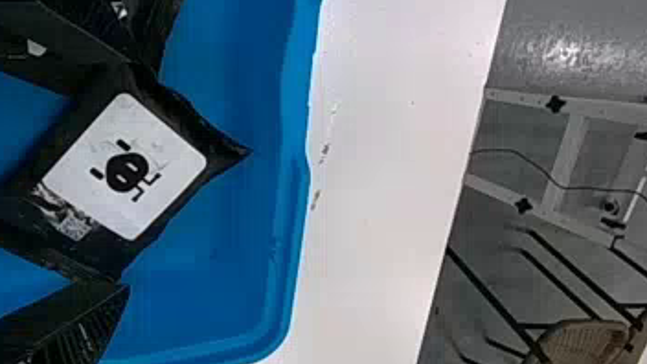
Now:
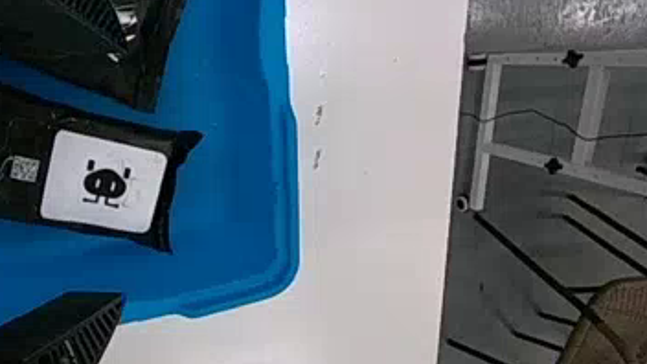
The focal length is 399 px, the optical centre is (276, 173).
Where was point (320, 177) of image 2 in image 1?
[317, 220]
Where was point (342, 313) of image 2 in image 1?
[317, 361]
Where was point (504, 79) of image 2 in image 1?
[486, 113]
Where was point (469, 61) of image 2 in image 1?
hidden
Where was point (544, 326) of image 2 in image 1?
[491, 354]
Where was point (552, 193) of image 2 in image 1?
[514, 228]
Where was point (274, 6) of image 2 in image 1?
[304, 39]
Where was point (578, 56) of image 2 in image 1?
[561, 102]
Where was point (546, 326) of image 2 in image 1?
[493, 354]
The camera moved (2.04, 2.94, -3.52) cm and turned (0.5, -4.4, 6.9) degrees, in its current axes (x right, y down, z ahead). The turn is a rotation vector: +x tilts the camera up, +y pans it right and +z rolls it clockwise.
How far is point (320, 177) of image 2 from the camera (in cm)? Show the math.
Same point in image 1: (317, 220)
Lens distortion: small
Without the rotation = (317, 220) rotated by (-0.5, 4.4, -6.9) degrees = (354, 217)
Disparity in y = 217 - 177 = 40 px
Pixels from centre = 217 - 173 = 44 px
Depth = (focal length * move down - pixels from centre * move ahead) / disparity = (399 * 2.94 - 44 * (-3.52)) / 40 = (1173.06 - (-154.88)) / 40 = 1327.94 / 40 = 33.2 cm
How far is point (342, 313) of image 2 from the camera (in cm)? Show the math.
Same point in image 1: (317, 361)
Lens distortion: small
Without the rotation = (317, 361) rotated by (-0.5, 4.4, -6.9) degrees = (371, 360)
Disparity in y = 360 - 313 = 47 px
Pixels from centre = 360 - 173 = 187 px
Depth = (focal length * move down - pixels from centre * move ahead) / disparity = (399 * 2.94 - 187 * (-3.52)) / 47 = (1173.06 - (-658.24)) / 47 = 1831.3 / 47 = 39.0 cm
